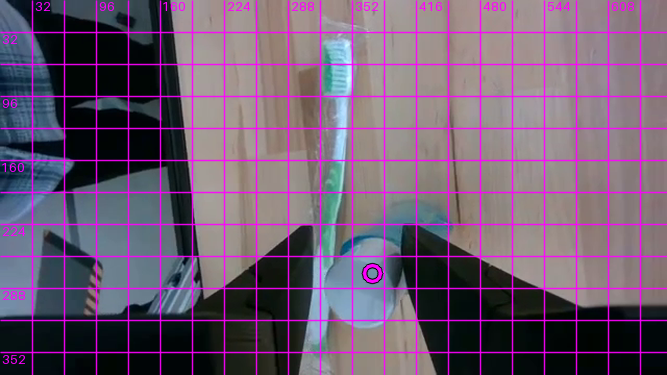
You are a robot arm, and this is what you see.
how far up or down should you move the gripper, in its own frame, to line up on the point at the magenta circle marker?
down: 4 millimeters

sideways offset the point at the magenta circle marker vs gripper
right: 2 millimeters

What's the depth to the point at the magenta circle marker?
about 101 millimeters

